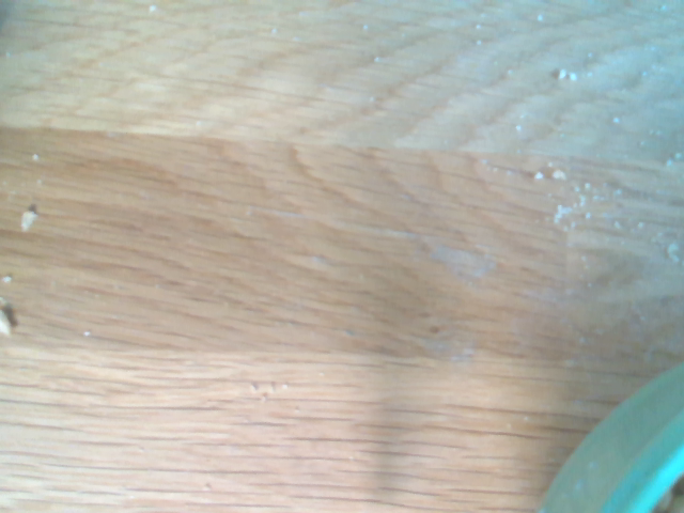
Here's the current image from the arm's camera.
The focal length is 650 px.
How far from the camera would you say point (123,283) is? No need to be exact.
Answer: ~15 centimeters.
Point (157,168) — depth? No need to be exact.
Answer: ~15 centimeters.
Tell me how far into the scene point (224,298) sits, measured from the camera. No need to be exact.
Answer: ~15 centimeters.
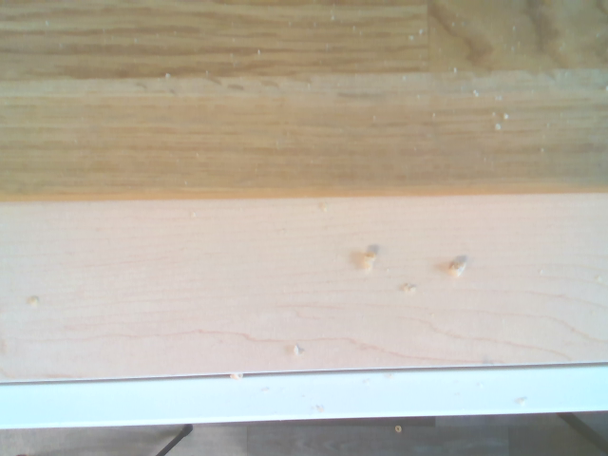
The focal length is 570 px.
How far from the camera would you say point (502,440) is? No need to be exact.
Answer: ~68 centimeters.
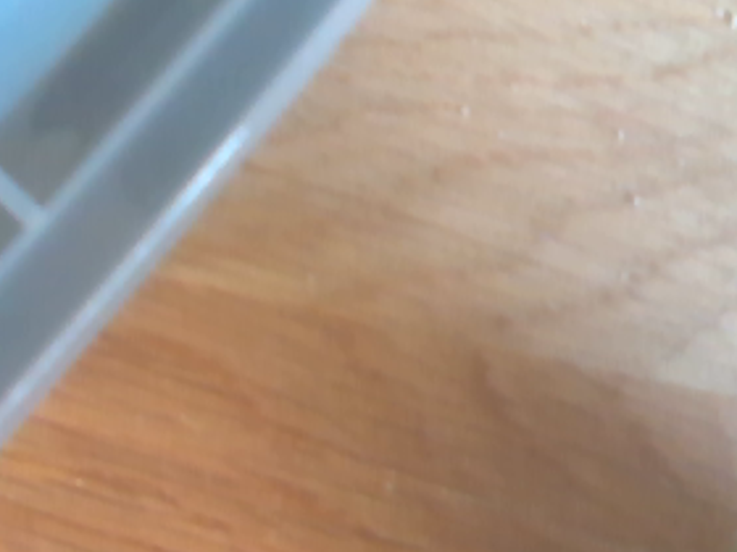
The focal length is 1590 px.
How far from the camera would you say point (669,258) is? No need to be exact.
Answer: ~19 centimeters.
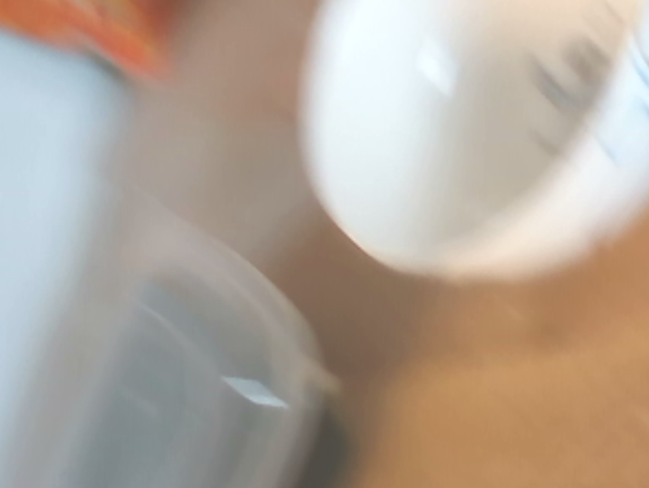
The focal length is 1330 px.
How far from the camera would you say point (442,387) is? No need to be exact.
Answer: ~47 centimeters.
